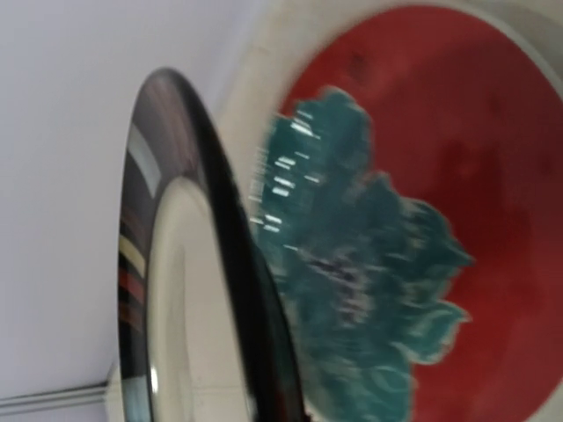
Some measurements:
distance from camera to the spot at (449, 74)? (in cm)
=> It's about 17.6 cm away.
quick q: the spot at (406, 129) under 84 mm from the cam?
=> no
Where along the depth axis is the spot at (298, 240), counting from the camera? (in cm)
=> About 27.3 cm from the camera.
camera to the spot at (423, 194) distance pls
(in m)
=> The camera is 0.197 m from the spot at (423, 194).
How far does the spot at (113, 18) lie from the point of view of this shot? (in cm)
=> Close to 33.3 cm.
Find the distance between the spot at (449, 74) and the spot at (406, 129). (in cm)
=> Somewhere around 3.6 cm.
